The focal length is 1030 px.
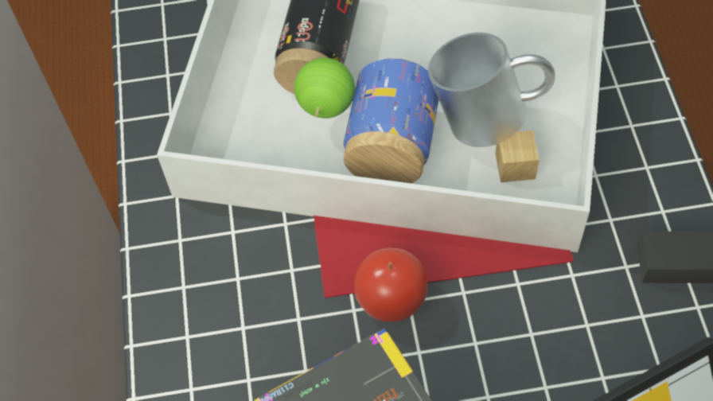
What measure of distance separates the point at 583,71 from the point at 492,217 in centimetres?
23.2

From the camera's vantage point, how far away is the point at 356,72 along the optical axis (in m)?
1.100

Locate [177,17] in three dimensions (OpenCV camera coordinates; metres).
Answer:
(-0.201, -0.205, 1.156)

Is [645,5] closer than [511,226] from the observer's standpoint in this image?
No

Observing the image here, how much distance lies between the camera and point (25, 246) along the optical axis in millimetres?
1156

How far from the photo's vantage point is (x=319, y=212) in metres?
1.004

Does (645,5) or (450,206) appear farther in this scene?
(645,5)

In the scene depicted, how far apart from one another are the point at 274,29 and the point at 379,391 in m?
0.569

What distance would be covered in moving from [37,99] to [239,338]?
0.537 metres

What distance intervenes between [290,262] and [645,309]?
0.333 meters

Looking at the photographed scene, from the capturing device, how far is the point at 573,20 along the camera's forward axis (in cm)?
112.5

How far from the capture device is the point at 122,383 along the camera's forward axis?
156.5cm

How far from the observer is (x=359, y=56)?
3.649ft

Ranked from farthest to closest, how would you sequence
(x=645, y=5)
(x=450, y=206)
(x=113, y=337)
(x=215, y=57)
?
1. (x=645, y=5)
2. (x=113, y=337)
3. (x=215, y=57)
4. (x=450, y=206)

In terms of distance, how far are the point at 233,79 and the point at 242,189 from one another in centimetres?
16.3

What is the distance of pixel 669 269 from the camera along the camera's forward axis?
93.6 cm

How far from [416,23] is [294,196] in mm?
270

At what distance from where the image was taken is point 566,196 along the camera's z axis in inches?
39.74

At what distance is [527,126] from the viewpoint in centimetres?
105.5

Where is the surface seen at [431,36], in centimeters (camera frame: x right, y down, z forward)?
(8.2, -17.8, 112.2)

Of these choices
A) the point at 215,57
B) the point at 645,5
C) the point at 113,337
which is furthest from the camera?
the point at 645,5

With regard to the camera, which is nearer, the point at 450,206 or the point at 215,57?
the point at 450,206

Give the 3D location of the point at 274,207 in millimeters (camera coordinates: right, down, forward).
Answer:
(-80, 7, 1012)
